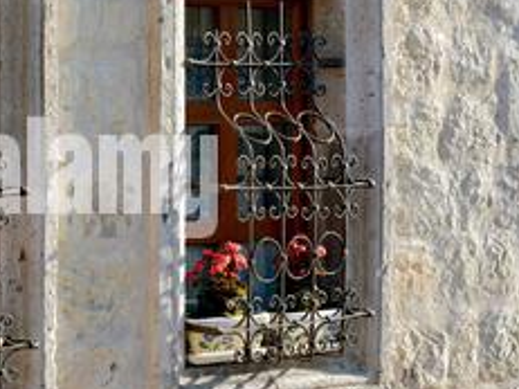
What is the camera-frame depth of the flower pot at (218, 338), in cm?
495.3
